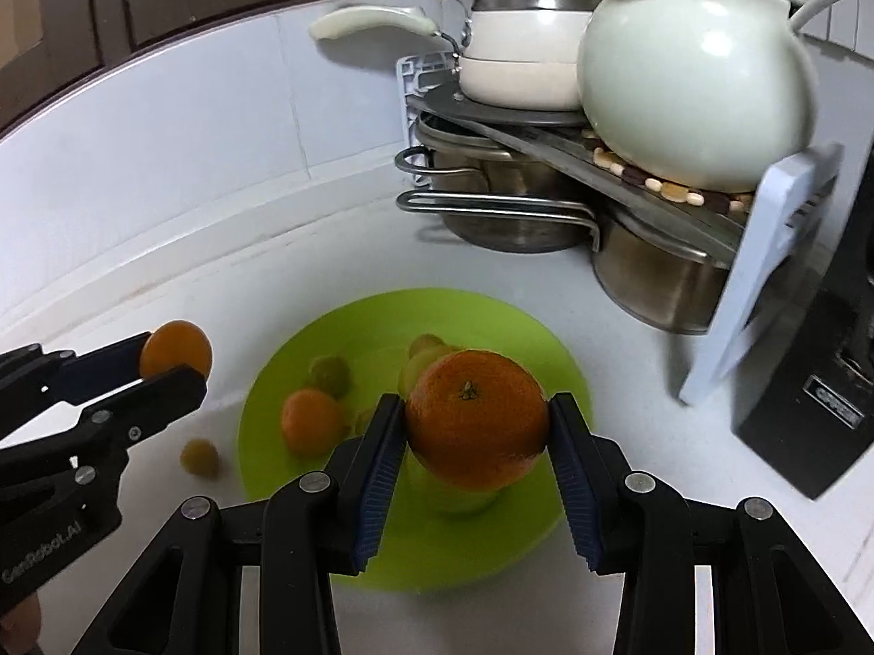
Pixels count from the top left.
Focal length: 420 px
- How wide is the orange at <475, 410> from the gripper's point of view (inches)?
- 1.5 in
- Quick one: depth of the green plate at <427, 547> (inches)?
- 7.1 in
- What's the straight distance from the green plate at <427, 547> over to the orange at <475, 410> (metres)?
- 0.126 m
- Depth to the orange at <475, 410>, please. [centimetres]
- 10.3 cm
